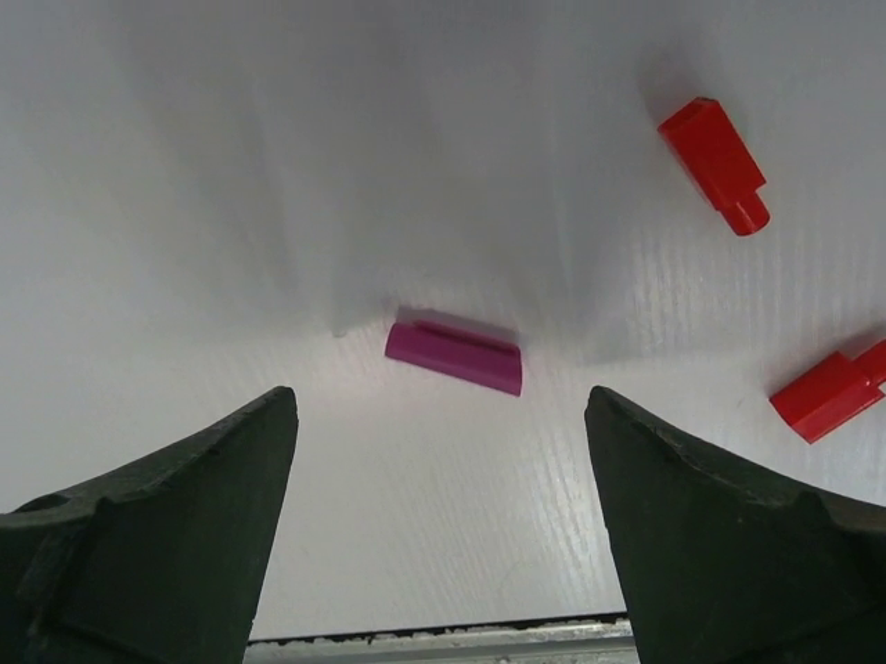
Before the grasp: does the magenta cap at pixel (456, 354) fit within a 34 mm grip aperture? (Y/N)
Y
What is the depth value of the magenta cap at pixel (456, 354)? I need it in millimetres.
That's 158 mm.
